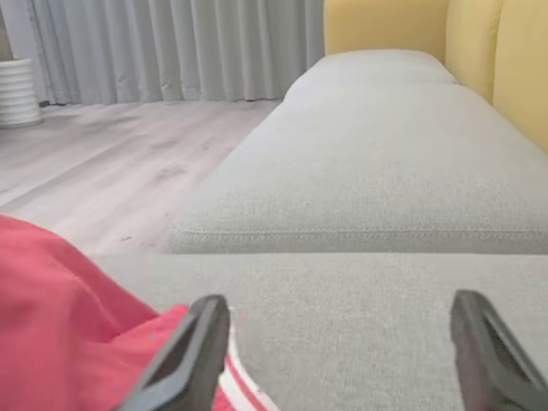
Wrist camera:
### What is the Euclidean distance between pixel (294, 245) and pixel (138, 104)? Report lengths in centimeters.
354.2 centimeters.

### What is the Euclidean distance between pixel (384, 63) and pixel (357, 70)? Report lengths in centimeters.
30.1 centimeters.

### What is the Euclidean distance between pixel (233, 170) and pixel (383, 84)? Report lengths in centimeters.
79.4 centimeters.

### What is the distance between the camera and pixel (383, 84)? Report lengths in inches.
58.5 inches.

